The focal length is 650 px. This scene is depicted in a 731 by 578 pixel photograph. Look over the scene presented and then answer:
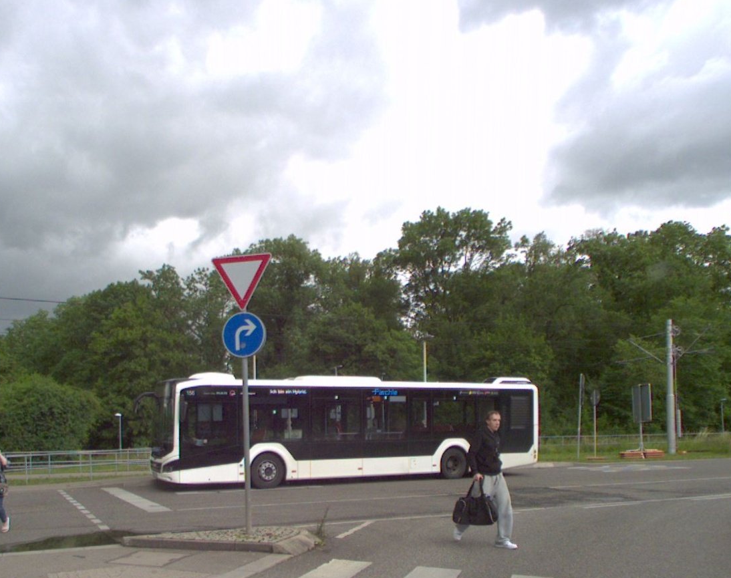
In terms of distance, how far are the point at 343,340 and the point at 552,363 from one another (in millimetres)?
29367

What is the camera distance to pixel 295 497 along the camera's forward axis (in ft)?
45.8

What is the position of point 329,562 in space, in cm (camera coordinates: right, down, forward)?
(-41, 302, 690)

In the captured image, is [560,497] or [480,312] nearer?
[560,497]

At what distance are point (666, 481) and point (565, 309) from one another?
183 feet

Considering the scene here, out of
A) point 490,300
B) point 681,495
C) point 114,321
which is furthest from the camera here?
point 490,300

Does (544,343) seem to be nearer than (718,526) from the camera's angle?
No

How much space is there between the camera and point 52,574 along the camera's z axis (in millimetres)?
6041

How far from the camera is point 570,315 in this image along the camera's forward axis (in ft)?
222

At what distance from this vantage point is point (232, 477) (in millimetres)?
15892

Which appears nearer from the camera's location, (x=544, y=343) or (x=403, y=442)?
(x=403, y=442)

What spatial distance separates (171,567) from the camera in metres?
6.50

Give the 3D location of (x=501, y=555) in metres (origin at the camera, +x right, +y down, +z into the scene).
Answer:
(1.62, 3.13, 7.62)

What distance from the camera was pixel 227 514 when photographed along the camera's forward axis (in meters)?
11.0

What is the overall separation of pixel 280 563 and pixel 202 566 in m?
0.90

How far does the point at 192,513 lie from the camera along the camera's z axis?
11.1 m

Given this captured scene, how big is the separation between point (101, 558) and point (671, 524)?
334 inches

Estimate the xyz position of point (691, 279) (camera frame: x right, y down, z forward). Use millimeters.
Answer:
(31477, -215, 71277)

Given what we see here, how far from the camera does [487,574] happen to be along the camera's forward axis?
6.49 meters

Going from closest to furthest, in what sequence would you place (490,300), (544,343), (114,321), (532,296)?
(544,343) < (114,321) < (532,296) < (490,300)

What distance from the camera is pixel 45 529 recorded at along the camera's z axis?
9163mm

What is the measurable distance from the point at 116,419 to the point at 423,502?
4752 cm

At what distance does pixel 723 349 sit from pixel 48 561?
63216 millimetres
